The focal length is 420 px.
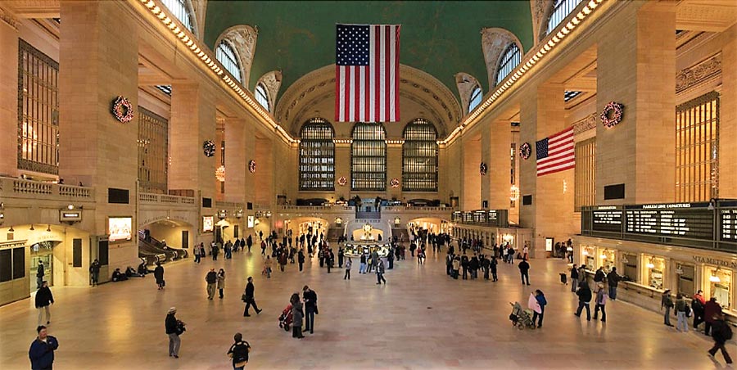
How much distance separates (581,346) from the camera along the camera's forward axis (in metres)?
8.70

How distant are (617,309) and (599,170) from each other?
26.1 ft

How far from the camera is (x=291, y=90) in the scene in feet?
146

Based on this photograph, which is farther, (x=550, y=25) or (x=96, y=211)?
(x=550, y=25)

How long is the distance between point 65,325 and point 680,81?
1071 inches

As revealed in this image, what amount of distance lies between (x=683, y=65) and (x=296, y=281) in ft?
70.4

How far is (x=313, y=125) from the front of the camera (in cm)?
5494

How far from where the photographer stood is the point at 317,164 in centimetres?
5531

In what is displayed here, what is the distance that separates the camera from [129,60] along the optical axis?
18.3 meters

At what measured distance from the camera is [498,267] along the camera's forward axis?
21156 millimetres

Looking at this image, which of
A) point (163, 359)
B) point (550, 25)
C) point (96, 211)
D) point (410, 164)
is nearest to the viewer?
point (163, 359)

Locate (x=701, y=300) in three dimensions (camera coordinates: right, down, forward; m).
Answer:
(7.68, 2.65, 9.71)

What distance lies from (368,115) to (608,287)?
11.8 meters

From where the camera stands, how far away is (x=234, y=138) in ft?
113

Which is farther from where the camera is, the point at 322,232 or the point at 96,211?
the point at 322,232

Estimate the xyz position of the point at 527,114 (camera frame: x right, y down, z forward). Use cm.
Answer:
(1027, -457, 2716)

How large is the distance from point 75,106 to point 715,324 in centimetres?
1996

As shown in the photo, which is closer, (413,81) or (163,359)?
(163,359)

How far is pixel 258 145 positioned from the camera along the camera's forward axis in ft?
139

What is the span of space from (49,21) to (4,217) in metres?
13.9

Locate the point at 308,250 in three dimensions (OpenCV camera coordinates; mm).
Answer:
(-3774, 4082, 26406)

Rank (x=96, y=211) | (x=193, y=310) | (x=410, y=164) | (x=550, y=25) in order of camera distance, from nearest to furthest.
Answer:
(x=193, y=310) < (x=96, y=211) < (x=550, y=25) < (x=410, y=164)

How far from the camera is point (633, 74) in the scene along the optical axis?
15836 mm
